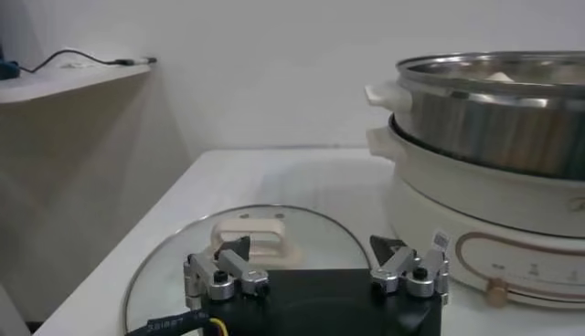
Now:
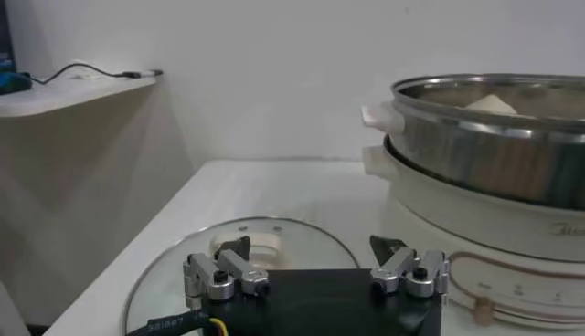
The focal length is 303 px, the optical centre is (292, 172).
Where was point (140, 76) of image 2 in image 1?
[133, 63]
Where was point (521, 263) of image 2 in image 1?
[536, 241]
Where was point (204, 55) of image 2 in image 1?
[199, 41]
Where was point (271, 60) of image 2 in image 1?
[269, 45]
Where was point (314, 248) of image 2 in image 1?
[318, 234]
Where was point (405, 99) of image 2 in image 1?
[411, 75]
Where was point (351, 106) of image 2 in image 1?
[351, 91]
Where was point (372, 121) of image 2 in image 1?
[378, 99]
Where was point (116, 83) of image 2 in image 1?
[108, 71]
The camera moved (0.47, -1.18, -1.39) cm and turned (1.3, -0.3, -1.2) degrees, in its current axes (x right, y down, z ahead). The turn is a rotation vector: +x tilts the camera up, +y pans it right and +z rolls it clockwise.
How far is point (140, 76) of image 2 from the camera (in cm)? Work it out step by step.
In image 1: (133, 63)
Lens distortion: small
Without the rotation = (133, 63) rotated by (-1.3, 0.3, 1.2) degrees = (138, 68)
Parallax in y = 68 - 76 = -8 px, too small to triangulate
Depth by eye: about 67.6 cm
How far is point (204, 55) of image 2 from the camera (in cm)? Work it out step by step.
In image 1: (199, 41)
Lens distortion: small
Without the rotation = (199, 41) rotated by (-1.3, 0.3, 1.2) degrees = (204, 47)
Parallax in y = 47 - 55 = -8 px, too small to triangulate
Depth by eye: about 69.3 cm
